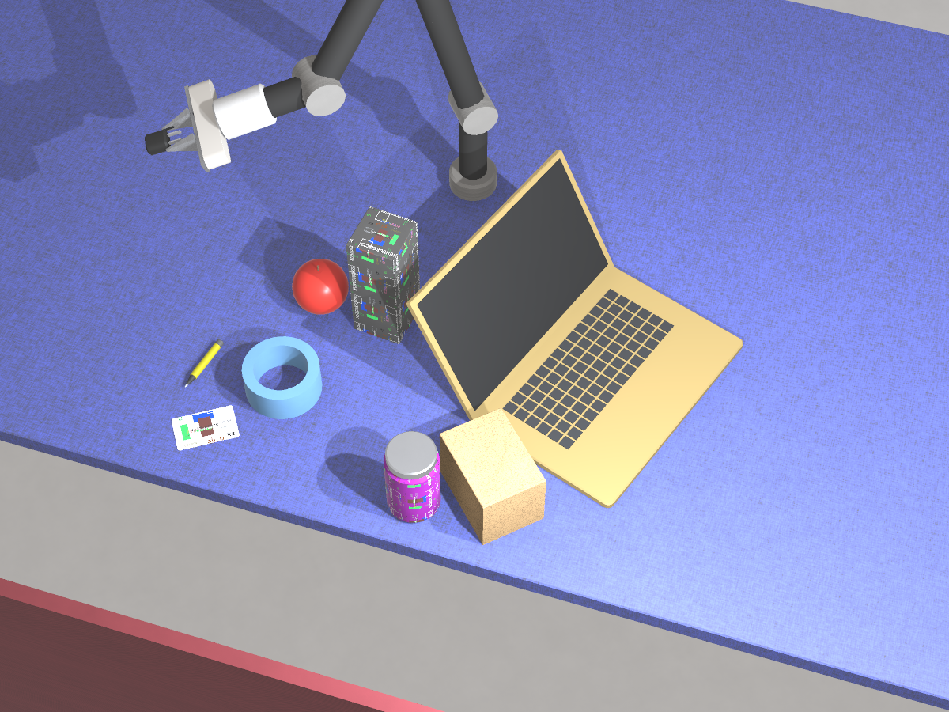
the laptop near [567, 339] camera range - 2.4 m
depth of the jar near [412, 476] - 2.1 m
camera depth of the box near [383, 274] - 2.3 m
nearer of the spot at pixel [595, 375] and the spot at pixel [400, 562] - the spot at pixel [595, 375]
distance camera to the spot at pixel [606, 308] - 2.4 m
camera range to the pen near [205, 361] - 2.4 m
